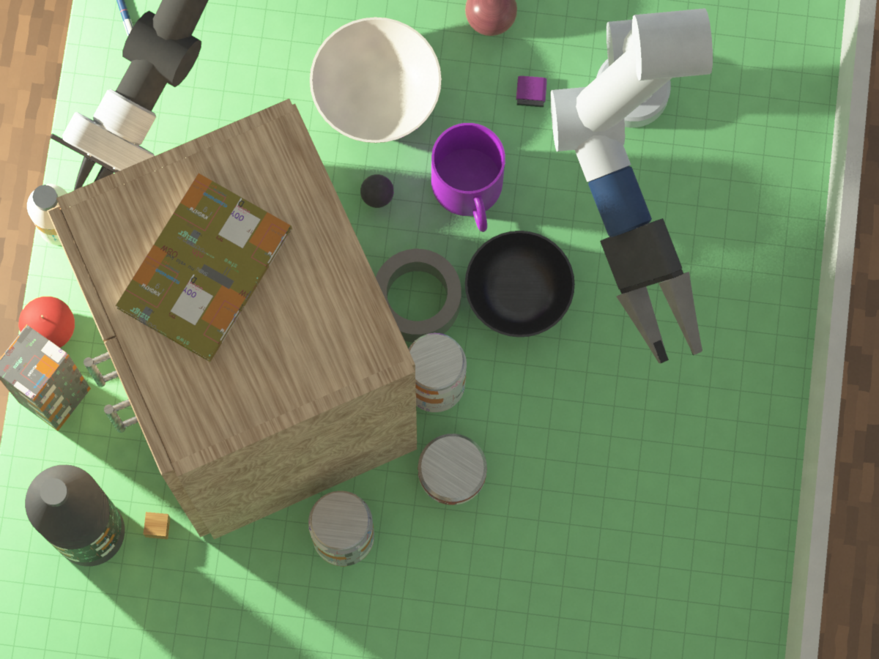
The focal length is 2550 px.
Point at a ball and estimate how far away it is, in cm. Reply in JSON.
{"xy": [491, 15], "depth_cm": 323.5}
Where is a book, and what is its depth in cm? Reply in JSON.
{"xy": [204, 267], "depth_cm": 272.2}
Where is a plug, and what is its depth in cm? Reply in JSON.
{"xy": [531, 91], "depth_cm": 326.5}
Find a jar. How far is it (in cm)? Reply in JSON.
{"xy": [438, 372], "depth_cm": 305.5}
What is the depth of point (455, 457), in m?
3.14
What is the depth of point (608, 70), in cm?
290.6
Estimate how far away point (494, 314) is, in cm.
320.1
